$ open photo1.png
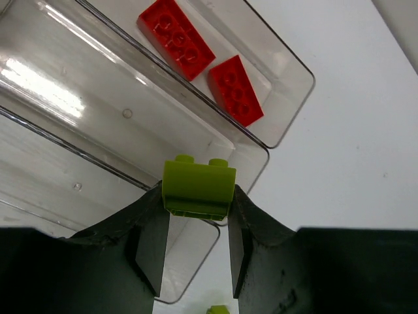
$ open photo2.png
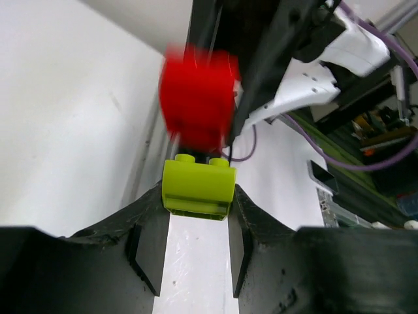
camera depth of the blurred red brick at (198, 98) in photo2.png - 0.11 m
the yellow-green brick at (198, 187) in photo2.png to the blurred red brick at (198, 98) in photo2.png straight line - 0.04 m
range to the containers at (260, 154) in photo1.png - 0.29 m
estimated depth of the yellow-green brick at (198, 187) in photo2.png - 0.11 m
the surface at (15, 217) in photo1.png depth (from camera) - 0.21 m
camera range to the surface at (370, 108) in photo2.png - 3.19 m
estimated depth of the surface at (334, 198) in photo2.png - 0.89 m
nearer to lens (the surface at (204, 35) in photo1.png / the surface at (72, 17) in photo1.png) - The surface at (72, 17) in photo1.png
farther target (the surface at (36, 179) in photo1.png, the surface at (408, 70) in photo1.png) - The surface at (408, 70) in photo1.png
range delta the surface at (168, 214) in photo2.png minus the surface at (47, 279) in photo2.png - 0.09 m
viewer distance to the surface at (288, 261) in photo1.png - 0.04 m
